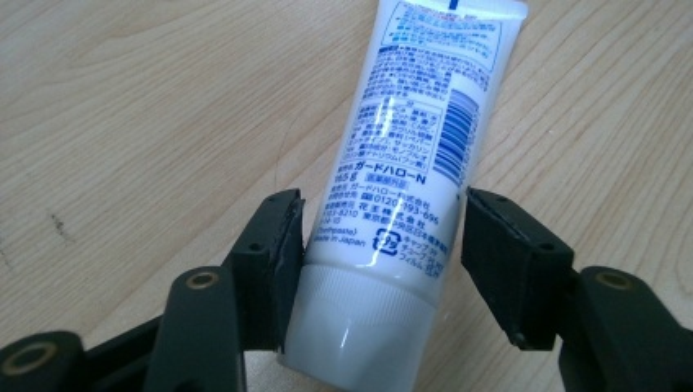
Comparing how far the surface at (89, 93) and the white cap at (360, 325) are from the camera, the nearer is the white cap at (360, 325).
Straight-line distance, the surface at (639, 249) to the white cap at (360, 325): 0.11 m.
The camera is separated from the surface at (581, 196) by 0.13 m.
